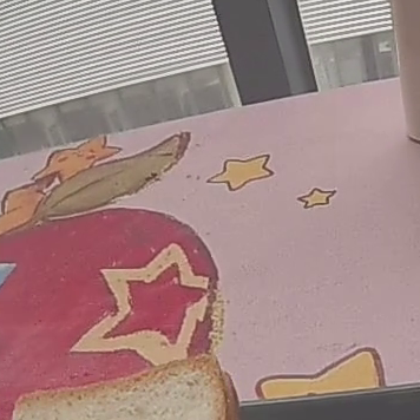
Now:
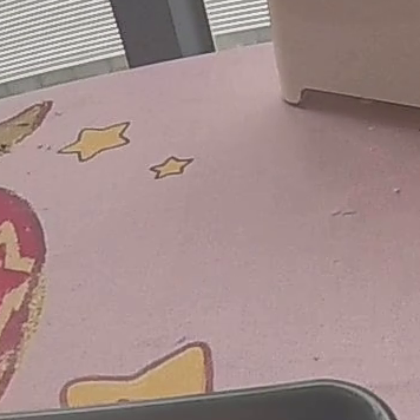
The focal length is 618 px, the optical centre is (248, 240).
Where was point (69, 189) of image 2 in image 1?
[225, 215]
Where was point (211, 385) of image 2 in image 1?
[384, 380]
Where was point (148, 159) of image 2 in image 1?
[294, 190]
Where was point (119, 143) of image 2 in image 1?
[264, 174]
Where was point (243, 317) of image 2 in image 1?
[402, 328]
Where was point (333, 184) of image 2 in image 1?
out of view
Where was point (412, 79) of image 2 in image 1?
out of view
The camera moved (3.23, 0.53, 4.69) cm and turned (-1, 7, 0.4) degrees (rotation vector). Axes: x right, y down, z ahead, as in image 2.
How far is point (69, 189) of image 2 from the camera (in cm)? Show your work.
Match in image 1: (225, 215)
Lens distortion: too large to triangulate
Estimated depth ≈ 29.2 cm
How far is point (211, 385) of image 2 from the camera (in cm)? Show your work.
Match in image 1: (384, 380)
Lens distortion: small
Without the rotation = (384, 380) rotated by (1, -7, -0.4) degrees = (307, 365)
Shift in x = 307 − 211 = 96 px
Pixels from centre = 307 − 248 = 59 px
Depth = (focal length × move right − pixels from centre × move ahead) ÷ shift = (618 × 3.23 − 59 × 4.69) ÷ 96 = (1996.14 − 276.71) ÷ 96 = 1719.43 ÷ 96 = 17.9 cm
